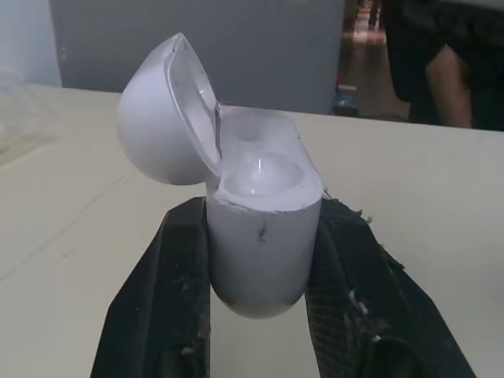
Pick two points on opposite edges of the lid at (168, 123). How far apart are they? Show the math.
Physical span ~ 2.9 cm
Edges: (166, 41), (170, 182)
Span in the image = sqrt((170 - 166)**2 + (182 - 41)**2) = 141 px
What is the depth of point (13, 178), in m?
0.439
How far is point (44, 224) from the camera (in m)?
0.354
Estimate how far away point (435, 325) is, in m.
0.061
